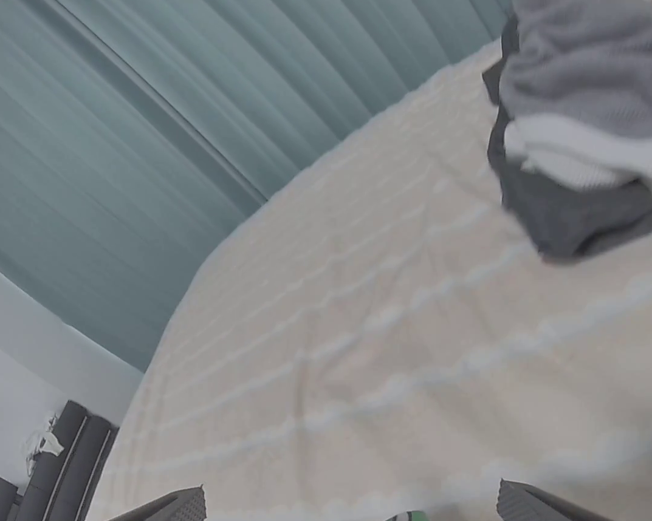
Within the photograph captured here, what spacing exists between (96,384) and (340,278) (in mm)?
2249

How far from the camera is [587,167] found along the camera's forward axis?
17.5 centimetres

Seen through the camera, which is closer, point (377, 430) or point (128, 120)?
point (377, 430)

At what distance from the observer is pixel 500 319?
184mm

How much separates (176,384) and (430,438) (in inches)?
21.30

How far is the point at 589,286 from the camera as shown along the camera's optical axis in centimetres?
15.3

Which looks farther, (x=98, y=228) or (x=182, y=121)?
(x=98, y=228)

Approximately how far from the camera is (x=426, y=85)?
0.881 meters

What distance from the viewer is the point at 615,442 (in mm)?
89

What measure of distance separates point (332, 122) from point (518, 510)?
1377mm

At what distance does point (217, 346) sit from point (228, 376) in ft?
0.393

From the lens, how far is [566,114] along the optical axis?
0.189 m

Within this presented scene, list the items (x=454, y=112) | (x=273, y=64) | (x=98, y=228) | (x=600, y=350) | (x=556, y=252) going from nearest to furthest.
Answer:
(x=600, y=350)
(x=556, y=252)
(x=454, y=112)
(x=273, y=64)
(x=98, y=228)

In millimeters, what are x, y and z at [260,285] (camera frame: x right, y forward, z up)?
(-120, 571, -43)

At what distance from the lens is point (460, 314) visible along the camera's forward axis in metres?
0.210

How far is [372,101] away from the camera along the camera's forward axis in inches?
48.58

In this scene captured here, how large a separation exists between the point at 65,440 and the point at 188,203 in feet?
5.282

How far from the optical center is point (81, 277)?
65.16 inches

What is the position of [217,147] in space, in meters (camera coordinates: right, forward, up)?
(-0.462, 1.335, 0.496)

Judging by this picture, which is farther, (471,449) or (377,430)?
(377,430)

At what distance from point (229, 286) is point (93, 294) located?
157.9 centimetres

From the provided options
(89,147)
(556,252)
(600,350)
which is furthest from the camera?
(89,147)

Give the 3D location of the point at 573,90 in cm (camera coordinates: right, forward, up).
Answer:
(17.7, 18.6, 13.6)
